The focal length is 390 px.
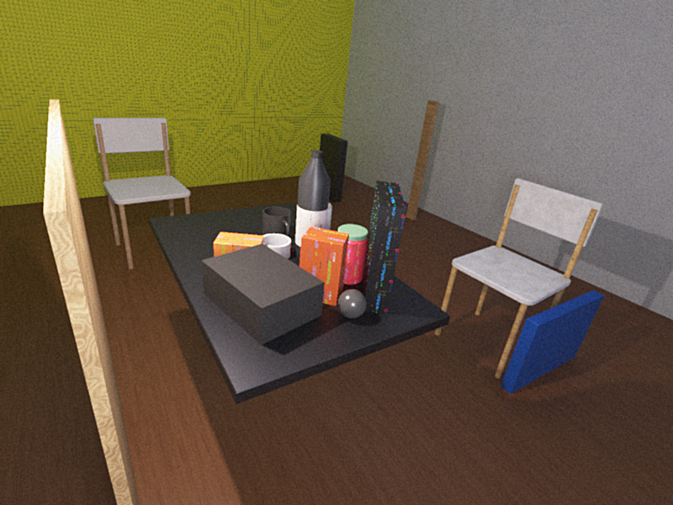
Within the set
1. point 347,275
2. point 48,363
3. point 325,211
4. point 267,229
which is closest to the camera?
point 347,275

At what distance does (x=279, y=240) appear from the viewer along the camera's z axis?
118.1 centimetres

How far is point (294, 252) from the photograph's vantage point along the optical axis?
1.18 m

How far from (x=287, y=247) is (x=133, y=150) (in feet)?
6.46

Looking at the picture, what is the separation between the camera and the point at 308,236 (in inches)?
35.41

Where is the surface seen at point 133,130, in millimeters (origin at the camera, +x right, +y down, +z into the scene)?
(-1308, -783, 2504)

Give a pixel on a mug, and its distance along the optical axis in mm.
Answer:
(276,222), 1201 mm

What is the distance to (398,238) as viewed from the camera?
0.85 metres

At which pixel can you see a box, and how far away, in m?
(262, 291), 0.811 m

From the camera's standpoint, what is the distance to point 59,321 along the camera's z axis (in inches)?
77.21

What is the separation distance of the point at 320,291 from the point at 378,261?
14.8 centimetres

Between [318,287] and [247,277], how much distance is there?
0.16 meters

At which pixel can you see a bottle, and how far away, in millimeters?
(312, 198), 1063 millimeters

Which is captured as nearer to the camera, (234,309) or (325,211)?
(234,309)

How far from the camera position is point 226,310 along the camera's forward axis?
0.88 meters

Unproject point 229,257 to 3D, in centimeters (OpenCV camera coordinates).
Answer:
(-25.6, 1.3, 92.7)

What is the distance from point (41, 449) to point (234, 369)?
1145 millimetres

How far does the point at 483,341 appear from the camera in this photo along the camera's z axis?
2.15 m

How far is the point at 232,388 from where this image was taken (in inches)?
27.44

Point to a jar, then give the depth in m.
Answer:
(355, 252), 1.000 m

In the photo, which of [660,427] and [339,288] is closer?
[339,288]
